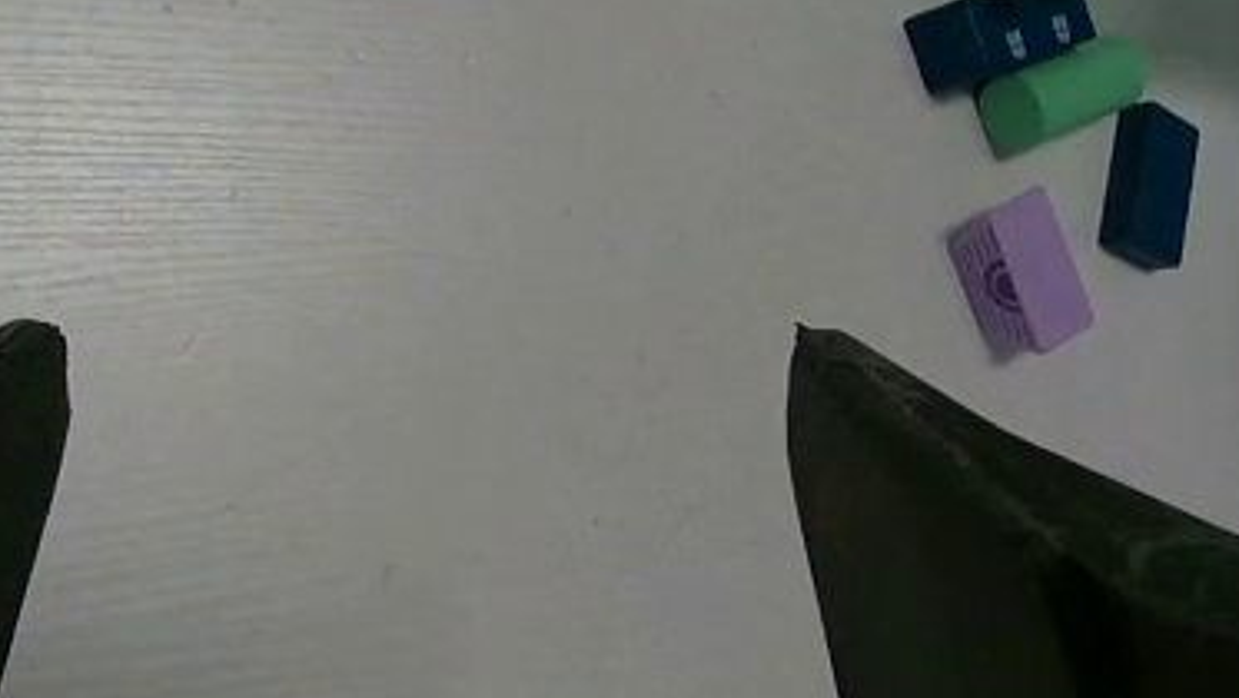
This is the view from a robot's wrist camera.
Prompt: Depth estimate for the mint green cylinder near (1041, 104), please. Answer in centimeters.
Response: 45.7 centimeters

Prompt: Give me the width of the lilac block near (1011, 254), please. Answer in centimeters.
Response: 3.9 centimeters

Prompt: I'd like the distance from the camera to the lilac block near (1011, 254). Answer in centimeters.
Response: 44.7 centimeters

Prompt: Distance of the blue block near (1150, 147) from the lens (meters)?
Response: 0.501 meters

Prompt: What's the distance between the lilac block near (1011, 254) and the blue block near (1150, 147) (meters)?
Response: 0.101 meters

